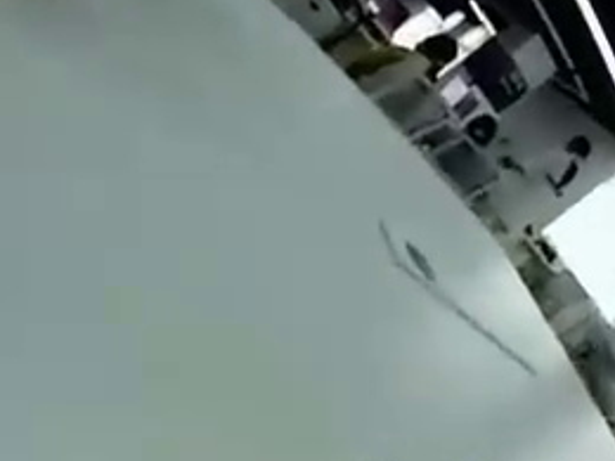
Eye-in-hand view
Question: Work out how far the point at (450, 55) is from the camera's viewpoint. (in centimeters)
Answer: 266 cm

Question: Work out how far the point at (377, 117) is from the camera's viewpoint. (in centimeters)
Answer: 91 cm

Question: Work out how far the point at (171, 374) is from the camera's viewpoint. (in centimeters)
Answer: 13 cm

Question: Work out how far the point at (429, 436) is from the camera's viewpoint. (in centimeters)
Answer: 23 cm

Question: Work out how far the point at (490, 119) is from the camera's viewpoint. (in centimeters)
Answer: 308 cm

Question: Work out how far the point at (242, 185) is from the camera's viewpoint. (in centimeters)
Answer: 26 cm

